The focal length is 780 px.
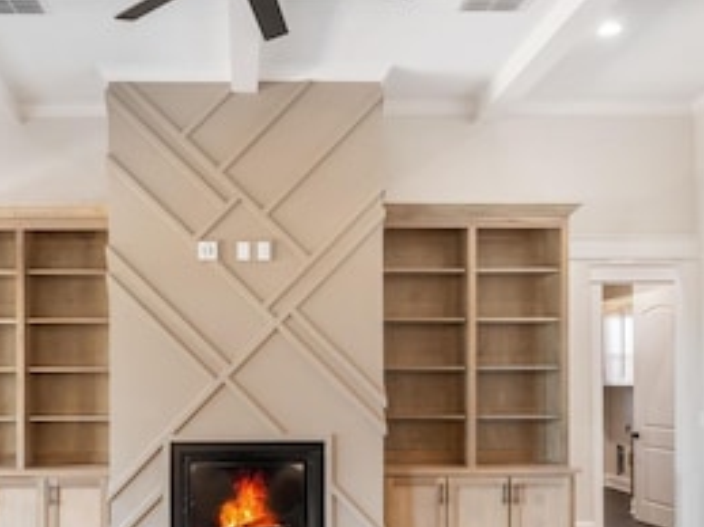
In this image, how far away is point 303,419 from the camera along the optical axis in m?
4.98

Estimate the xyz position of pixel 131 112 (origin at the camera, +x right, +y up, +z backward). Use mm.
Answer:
(-1467, 967, -5169)

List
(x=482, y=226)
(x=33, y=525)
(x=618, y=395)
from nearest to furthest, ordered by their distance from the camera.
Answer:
(x=33, y=525), (x=482, y=226), (x=618, y=395)

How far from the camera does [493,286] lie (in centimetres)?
598

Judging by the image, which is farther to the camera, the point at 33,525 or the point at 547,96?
the point at 547,96

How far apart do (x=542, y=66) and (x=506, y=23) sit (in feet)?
1.34

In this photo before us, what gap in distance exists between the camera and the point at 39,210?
17.0 ft

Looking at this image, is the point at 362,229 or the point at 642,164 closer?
the point at 362,229

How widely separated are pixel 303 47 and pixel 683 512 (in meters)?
4.27

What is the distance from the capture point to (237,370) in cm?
495

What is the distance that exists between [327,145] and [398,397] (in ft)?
6.06

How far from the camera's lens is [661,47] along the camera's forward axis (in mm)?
5310

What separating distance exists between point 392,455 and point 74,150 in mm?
3237

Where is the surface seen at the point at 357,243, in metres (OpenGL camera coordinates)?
(0.01, 0.11, -5.21)

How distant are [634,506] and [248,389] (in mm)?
5099

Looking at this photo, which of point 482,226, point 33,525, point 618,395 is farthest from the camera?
point 618,395

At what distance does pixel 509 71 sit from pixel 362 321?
6.06 ft

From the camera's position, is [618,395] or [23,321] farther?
[618,395]

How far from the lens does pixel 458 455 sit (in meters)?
5.62

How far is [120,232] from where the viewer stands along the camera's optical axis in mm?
4999

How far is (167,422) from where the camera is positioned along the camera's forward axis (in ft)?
15.9

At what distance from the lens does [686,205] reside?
248 inches

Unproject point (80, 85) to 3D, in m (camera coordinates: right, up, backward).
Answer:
(-1.89, 1.20, -5.40)
